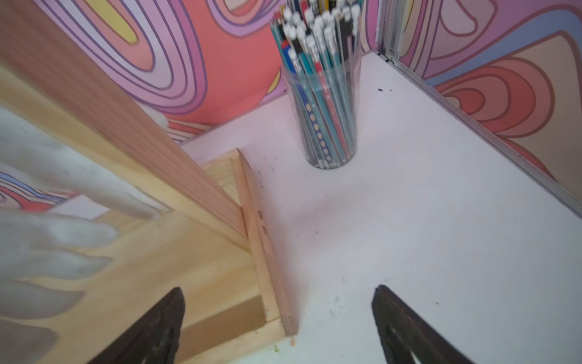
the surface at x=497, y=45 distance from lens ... 25.2 cm
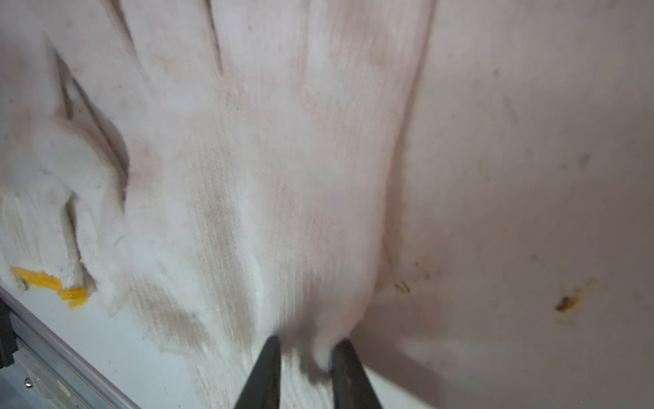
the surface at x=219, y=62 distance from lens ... 7.8 cm
